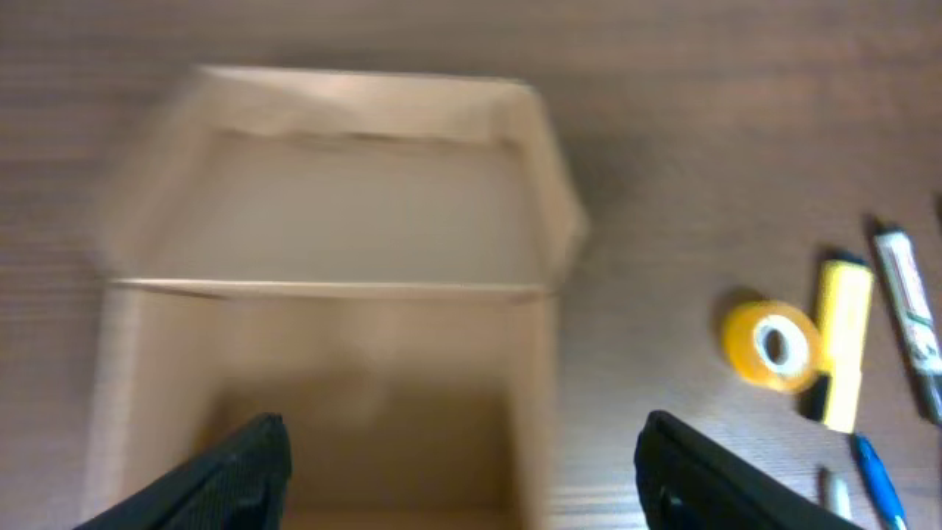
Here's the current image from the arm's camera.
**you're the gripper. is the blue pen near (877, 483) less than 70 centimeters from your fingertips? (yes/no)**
Yes

